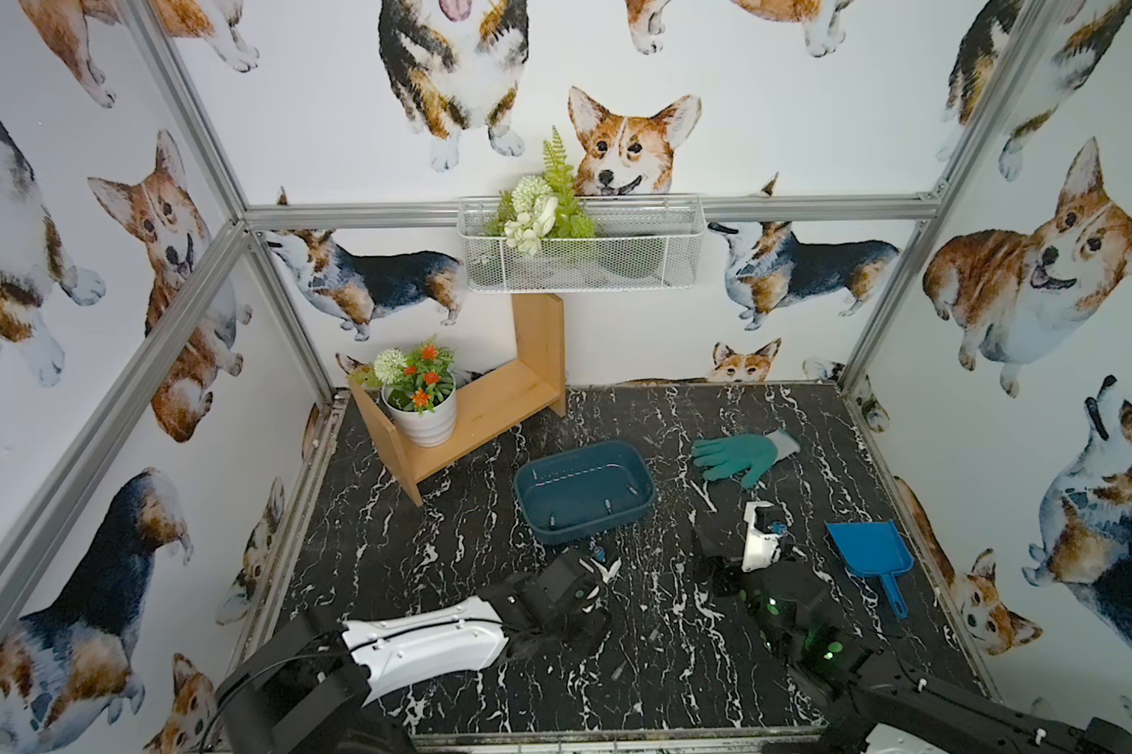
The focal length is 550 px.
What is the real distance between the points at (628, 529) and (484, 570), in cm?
26.8
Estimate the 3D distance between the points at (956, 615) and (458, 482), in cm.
92.6
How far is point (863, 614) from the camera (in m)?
0.909
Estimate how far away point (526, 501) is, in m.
1.054
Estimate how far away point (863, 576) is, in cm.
94.4
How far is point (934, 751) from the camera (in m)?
0.587
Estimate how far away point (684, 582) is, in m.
0.944
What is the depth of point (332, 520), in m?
1.026
